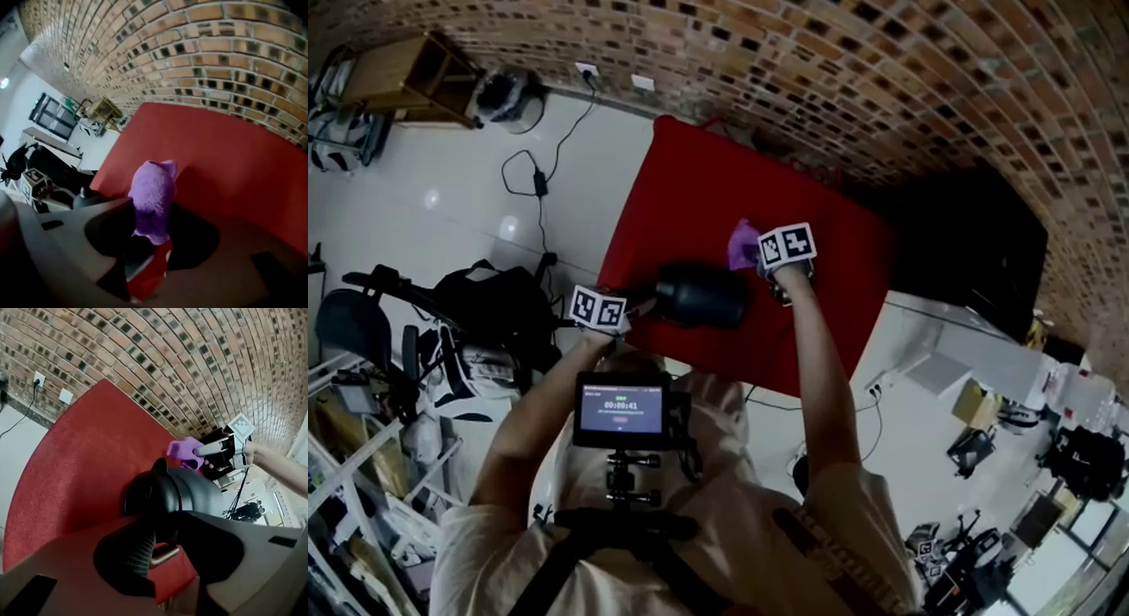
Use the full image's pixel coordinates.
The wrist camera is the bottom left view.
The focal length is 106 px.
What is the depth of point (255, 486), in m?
1.336
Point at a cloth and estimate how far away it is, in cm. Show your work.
Location: (185, 451)
Edges: (169, 443), (203, 459)
Span in pixels = sqrt((203 - 169)**2 + (459 - 443)**2) = 38 px
True span ~ 11.1 cm
Distance from the camera = focal length * true span / span in pixels = 106 * 11.1 / 38 = 31.0 cm
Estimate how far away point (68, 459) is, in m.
0.127
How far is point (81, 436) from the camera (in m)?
0.161
